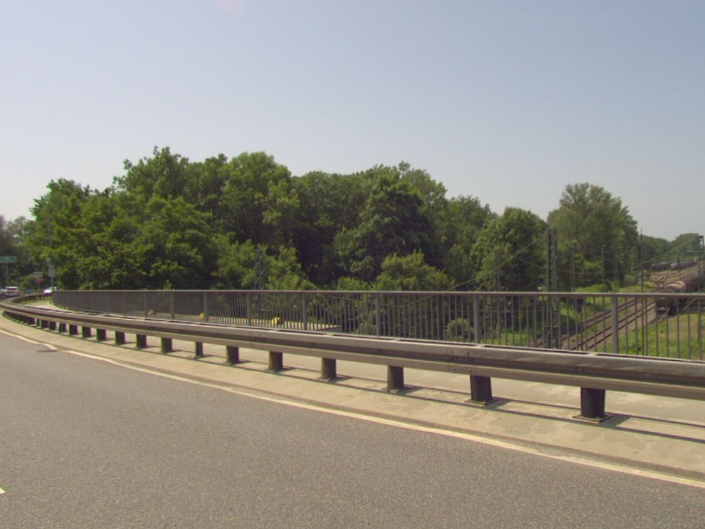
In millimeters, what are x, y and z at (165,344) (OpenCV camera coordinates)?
(-3764, 1571, 12983)

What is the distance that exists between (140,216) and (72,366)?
52083 mm

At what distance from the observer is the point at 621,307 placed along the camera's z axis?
8.73 metres

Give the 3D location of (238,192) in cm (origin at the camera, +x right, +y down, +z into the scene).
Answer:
(-1362, -828, 7673)

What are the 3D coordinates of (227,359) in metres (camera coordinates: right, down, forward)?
(-2.14, 1.58, 10.95)

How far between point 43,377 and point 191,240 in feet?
169

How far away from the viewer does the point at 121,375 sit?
1088cm

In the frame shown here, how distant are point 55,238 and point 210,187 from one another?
791 inches

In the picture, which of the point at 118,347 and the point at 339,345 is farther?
the point at 118,347

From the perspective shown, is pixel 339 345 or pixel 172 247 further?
pixel 172 247

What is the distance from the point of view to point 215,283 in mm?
61090

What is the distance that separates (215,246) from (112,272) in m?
13.3

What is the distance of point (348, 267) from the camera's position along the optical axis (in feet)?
258

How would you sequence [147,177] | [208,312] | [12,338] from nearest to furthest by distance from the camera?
[208,312]
[12,338]
[147,177]

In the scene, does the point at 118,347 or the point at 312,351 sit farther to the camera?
the point at 118,347

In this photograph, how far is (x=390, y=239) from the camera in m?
78.0

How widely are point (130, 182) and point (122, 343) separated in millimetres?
65788

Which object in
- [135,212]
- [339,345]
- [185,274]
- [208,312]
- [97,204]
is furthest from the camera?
[97,204]

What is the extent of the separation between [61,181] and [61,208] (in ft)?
45.7

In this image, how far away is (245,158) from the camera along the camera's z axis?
78.3 m

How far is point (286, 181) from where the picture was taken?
260 feet

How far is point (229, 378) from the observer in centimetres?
987

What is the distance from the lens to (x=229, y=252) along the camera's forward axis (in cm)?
6629
